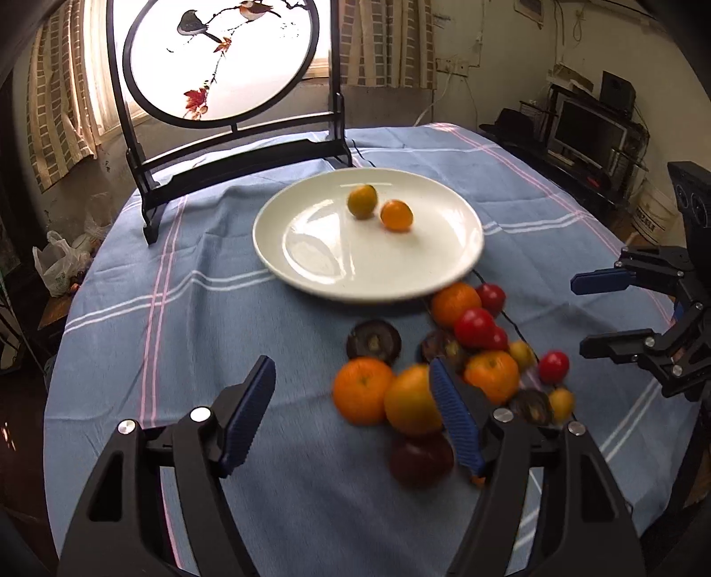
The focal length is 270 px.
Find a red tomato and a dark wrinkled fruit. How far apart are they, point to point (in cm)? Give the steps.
Red tomato: pixel (554, 365), depth ≈ 17.2 cm
Dark wrinkled fruit: pixel (376, 339), depth ≈ 20.3 cm
Gap in the image plane ≈ 14.8 cm
Depth gap = 20.3 − 17.2 = 3.1 cm
Total distance = √(gap in the image plane² + depth gap²) = √(14.8² + 3.1²) = 15.1 cm
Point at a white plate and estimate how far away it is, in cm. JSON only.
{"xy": [307, 237], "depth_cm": 30.9}
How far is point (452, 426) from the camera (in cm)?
8.5
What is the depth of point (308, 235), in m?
0.310
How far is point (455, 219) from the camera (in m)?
0.310
